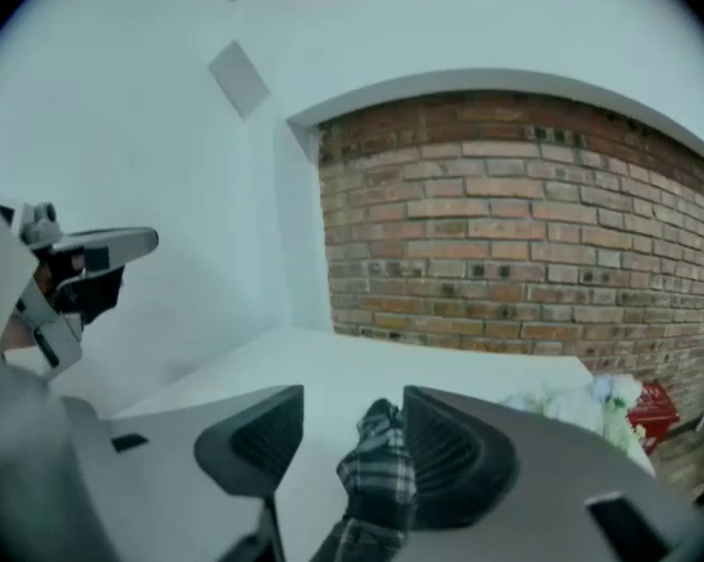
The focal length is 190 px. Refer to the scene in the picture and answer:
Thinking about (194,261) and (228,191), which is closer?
(194,261)

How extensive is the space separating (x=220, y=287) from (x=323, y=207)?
44.5cm

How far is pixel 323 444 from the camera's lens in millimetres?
202

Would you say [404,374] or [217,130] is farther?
[217,130]

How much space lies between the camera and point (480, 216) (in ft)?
1.60

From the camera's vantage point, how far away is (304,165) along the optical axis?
2.025 feet

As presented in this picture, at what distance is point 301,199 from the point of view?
0.61 metres

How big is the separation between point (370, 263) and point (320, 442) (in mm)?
535

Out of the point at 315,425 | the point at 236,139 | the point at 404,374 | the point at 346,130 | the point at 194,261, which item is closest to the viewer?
the point at 315,425

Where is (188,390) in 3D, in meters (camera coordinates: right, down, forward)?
(-0.325, 0.214, 0.275)

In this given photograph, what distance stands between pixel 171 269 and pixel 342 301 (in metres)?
0.55

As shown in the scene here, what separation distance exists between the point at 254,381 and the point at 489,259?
2.203 ft

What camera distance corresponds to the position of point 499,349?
518 millimetres

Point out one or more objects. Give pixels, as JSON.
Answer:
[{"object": "umbrella", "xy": [376, 478]}]

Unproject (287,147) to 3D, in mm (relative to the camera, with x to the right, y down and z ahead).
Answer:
(-205, -435, 539)

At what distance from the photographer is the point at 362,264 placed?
66.3 centimetres

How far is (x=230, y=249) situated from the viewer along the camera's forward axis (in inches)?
18.09

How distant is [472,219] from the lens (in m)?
0.50
